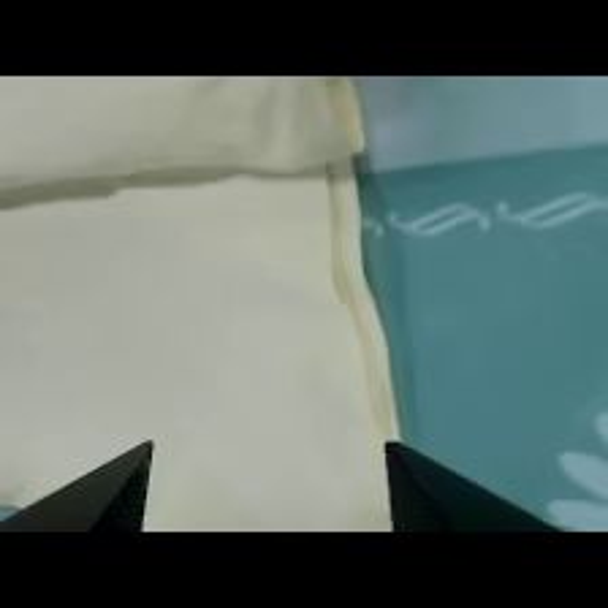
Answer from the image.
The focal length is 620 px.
Q1. Please report the distance between the lens and the spot at (156, 506).
A1. The spot at (156, 506) has a depth from the camera of 36.0 cm.

Q2. Figure out whether the spot at (142, 194) or the spot at (500, 329) is nearer the camera.
A2. Between the spot at (142, 194) and the spot at (500, 329), the nearer to the camera turns out to be the spot at (500, 329).

Q3. For this image, determine the depth of the spot at (101, 234).
A3. From the lens, the spot at (101, 234) is about 30.0 cm away.

Q4. Tell me the distance from the viewpoint to the spot at (112, 299).
A4. In this image, the depth of the spot at (112, 299) is roughly 31.3 cm.

Q5. Of the spot at (259, 454) and the spot at (346, 229), which is a longer way from the camera?
A5. Given the spot at (259, 454) and the spot at (346, 229), the farther one from the lens is the spot at (259, 454).

Q6. Now find how far the spot at (259, 454) is from the spot at (142, 194).
A6. The direct distance between the spot at (142, 194) and the spot at (259, 454) works out to 13.5 cm.

